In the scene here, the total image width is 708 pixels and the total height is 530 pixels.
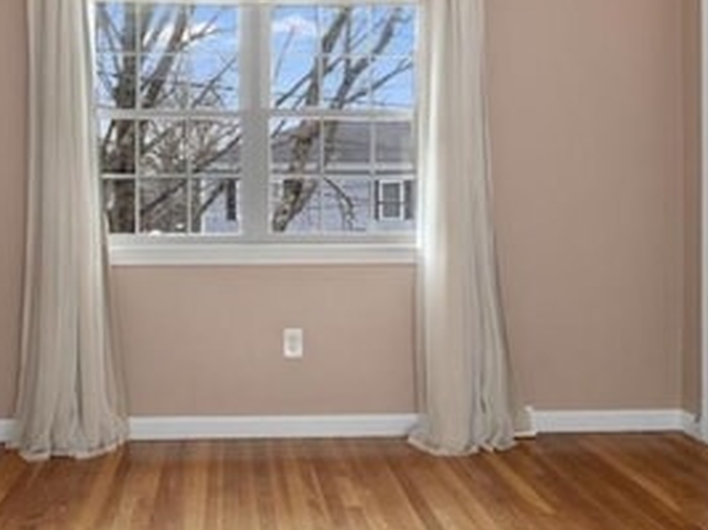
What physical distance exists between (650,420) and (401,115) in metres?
1.90

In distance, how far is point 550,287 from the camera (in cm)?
446

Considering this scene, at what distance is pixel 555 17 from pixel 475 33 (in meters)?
0.46

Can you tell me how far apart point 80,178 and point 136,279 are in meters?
0.56

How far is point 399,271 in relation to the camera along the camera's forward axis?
172 inches

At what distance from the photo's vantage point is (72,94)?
389 cm

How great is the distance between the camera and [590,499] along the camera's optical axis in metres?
3.54

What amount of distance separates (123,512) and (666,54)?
324 centimetres

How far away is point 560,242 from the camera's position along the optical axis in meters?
4.45

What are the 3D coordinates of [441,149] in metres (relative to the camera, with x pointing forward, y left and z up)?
(4.16, -0.39, 0.53)

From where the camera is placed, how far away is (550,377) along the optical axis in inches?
177

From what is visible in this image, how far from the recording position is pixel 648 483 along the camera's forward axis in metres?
3.74

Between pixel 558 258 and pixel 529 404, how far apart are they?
711 millimetres

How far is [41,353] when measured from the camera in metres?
3.97

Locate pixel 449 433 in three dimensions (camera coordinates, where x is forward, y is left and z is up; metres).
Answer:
(4.15, -0.41, -0.74)

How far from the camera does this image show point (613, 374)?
4.54 m

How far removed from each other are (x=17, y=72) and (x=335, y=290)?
1797mm

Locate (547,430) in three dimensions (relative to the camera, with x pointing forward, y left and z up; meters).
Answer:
(4.50, -0.91, -0.78)
